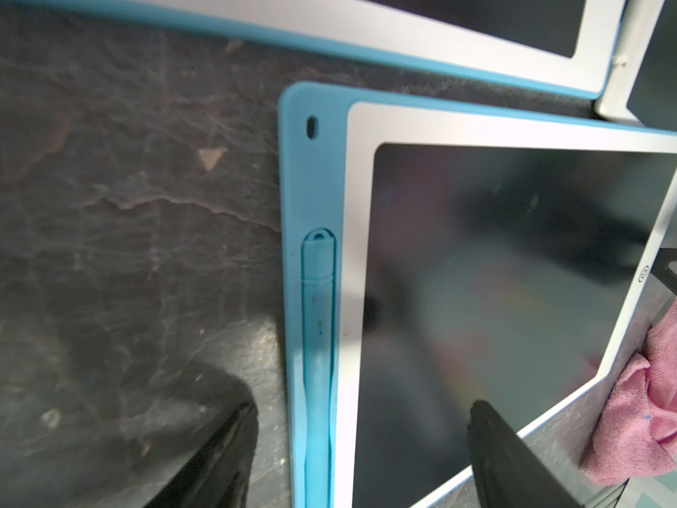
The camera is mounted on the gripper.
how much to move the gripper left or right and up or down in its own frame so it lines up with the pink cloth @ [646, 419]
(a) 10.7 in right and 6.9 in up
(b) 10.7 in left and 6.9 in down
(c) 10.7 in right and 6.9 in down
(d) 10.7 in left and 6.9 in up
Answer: c
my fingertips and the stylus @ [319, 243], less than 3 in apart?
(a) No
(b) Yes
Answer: b
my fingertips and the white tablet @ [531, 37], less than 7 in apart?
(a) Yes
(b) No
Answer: a
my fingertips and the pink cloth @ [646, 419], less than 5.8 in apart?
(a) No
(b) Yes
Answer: a
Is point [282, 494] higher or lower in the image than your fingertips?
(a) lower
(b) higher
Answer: a
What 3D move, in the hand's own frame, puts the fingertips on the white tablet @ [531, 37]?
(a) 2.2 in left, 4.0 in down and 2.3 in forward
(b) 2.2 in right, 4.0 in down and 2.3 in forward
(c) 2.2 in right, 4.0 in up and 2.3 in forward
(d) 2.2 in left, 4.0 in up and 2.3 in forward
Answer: c
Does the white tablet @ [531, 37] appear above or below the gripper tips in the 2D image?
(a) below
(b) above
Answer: b
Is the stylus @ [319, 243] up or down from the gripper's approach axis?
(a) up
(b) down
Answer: a
